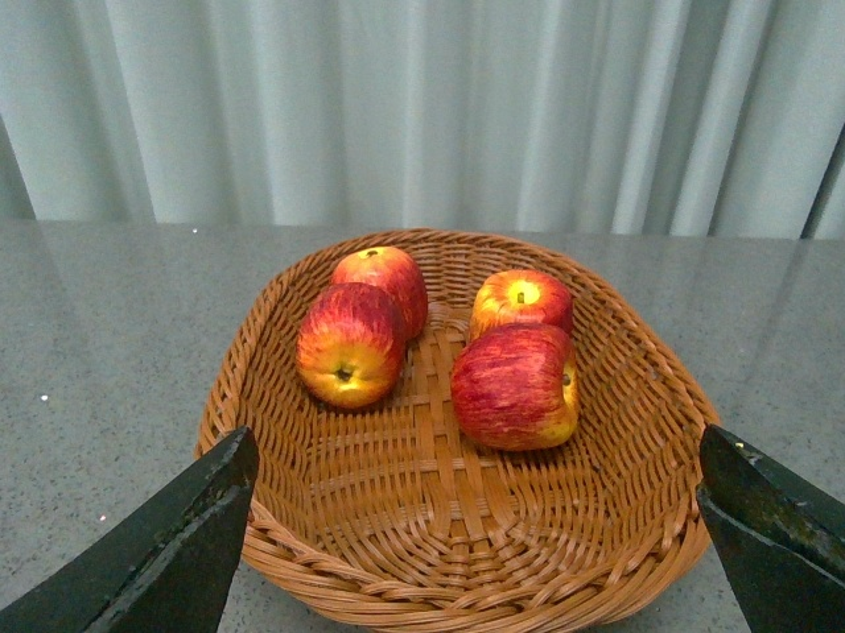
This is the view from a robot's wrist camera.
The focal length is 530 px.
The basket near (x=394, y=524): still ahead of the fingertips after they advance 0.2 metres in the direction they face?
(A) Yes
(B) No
B
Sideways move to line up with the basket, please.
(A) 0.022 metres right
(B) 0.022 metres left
B
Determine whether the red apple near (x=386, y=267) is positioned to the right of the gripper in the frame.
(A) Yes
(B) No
B
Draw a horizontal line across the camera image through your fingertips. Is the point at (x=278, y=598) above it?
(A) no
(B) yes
A
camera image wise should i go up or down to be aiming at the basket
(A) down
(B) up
A
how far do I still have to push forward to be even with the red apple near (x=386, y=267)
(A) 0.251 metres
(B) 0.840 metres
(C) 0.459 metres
A
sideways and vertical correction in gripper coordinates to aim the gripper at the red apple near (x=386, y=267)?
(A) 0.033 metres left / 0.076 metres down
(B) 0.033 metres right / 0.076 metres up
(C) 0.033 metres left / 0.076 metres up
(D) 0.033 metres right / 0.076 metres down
A
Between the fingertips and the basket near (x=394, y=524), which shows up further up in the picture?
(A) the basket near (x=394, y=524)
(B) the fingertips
B
